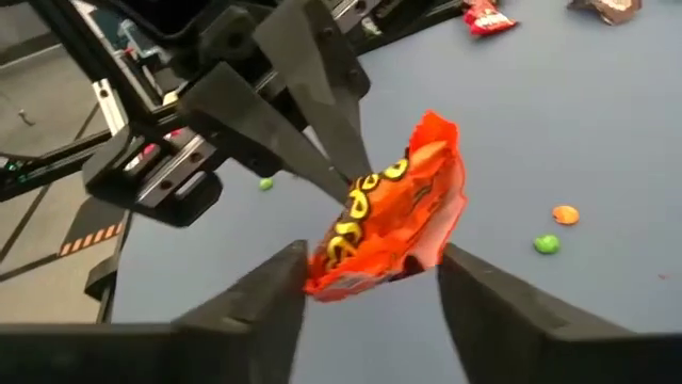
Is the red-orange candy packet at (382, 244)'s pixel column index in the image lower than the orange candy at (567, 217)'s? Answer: yes
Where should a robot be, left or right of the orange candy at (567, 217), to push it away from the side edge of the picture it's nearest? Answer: right
